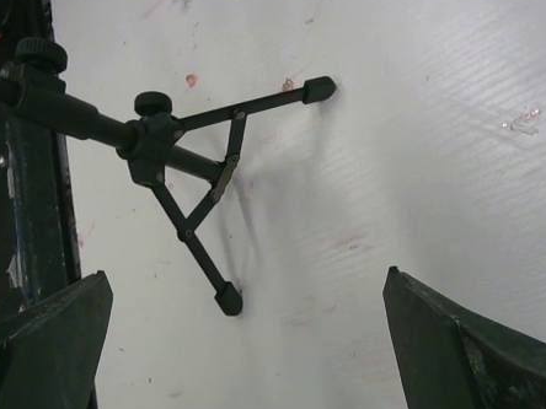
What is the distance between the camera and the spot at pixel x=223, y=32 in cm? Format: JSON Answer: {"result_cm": 37.9}
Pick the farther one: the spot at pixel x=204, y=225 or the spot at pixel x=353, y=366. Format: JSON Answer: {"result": "spot at pixel x=204, y=225"}
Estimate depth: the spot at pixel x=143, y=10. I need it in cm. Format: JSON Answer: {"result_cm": 43.7}
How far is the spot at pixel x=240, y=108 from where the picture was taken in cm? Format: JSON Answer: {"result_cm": 28.6}
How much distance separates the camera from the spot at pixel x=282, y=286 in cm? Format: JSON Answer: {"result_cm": 30.9}
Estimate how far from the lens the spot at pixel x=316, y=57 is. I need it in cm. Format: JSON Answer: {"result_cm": 32.8}
